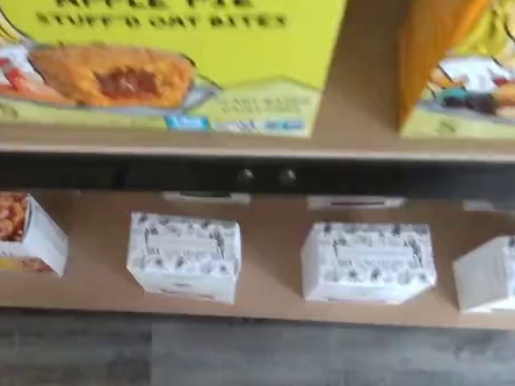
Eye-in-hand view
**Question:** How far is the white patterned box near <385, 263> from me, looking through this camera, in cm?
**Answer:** approximately 75.5 cm

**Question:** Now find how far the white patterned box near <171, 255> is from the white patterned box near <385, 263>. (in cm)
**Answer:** approximately 23.2 cm

